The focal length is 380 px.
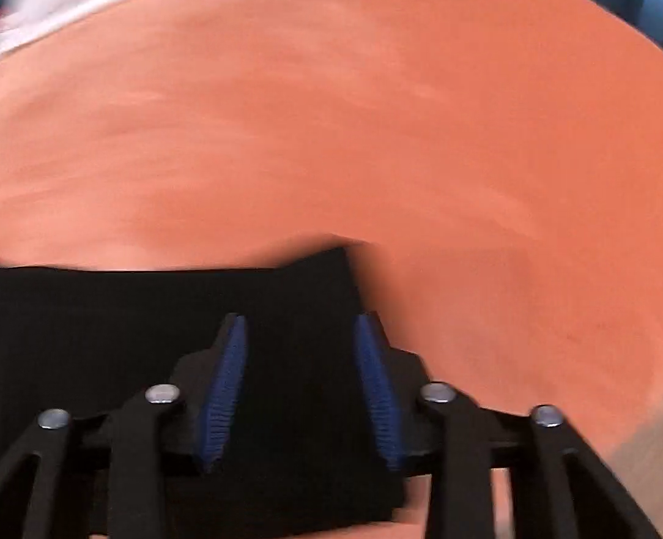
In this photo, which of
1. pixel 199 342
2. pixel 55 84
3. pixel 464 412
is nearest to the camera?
pixel 464 412

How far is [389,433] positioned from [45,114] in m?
0.659

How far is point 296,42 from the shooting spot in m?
0.450

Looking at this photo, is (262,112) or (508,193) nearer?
(508,193)

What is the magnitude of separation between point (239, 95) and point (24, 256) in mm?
304

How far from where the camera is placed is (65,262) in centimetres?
28.7

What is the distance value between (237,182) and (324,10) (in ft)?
1.306

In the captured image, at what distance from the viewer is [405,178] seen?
30.7 cm

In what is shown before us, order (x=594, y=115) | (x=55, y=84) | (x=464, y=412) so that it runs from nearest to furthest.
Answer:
(x=464, y=412)
(x=594, y=115)
(x=55, y=84)

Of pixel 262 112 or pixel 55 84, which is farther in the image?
pixel 55 84

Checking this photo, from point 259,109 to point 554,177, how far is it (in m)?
0.308

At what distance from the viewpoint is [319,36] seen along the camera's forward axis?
455 millimetres

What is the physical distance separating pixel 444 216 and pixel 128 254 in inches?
10.33

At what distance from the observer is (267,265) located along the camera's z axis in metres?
0.272

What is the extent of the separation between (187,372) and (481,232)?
244 mm

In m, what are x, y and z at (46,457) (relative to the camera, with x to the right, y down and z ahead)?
(-0.054, 0.040, 0.052)

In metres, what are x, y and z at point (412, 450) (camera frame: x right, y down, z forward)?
(0.017, 0.038, 0.071)

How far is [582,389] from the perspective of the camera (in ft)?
0.672

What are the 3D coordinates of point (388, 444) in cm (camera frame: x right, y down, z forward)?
(1.3, 3.9, 7.7)

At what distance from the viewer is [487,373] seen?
220mm

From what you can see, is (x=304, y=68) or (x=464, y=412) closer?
(x=464, y=412)

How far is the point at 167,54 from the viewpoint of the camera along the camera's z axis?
47.6 cm

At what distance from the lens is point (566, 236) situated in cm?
26.3
